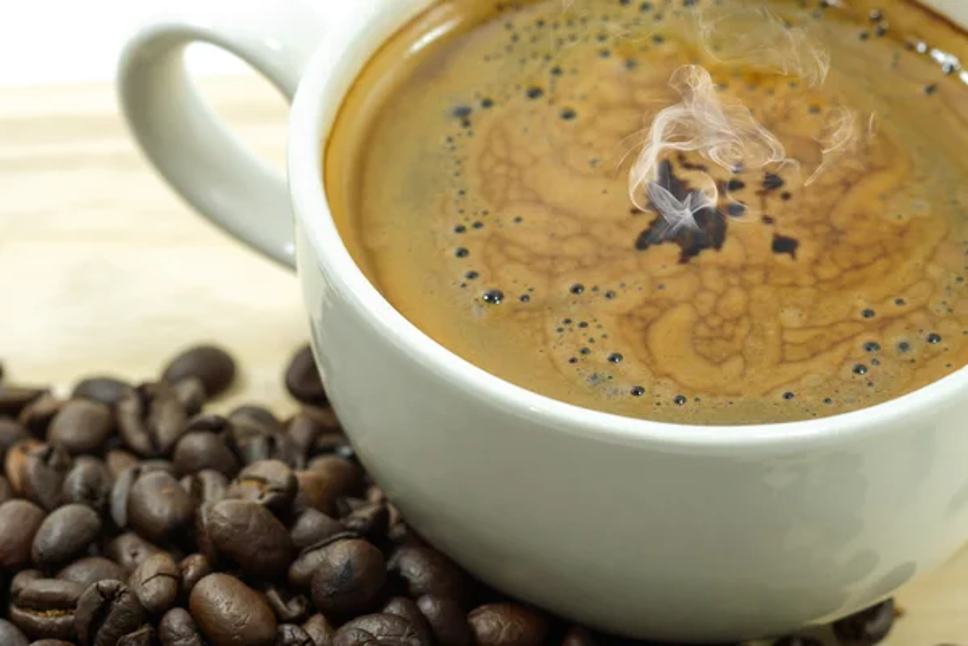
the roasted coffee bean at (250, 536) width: 0.7 cm
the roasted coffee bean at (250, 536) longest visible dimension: 1.1 cm
